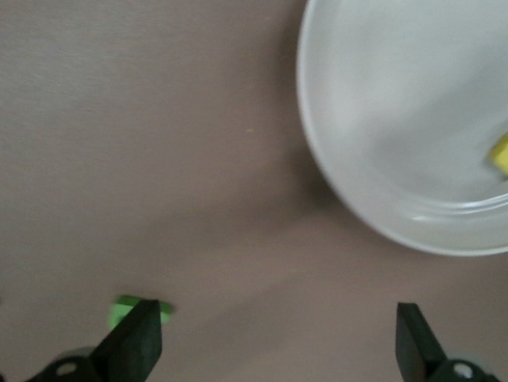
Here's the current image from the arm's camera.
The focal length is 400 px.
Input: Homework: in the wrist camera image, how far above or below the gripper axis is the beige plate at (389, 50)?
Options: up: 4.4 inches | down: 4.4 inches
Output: up: 4.4 inches
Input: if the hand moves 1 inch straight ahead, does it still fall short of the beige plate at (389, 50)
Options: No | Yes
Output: Yes
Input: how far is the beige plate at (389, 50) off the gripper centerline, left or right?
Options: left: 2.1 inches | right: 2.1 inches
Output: right: 2.1 inches
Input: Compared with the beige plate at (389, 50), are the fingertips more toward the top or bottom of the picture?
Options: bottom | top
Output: bottom
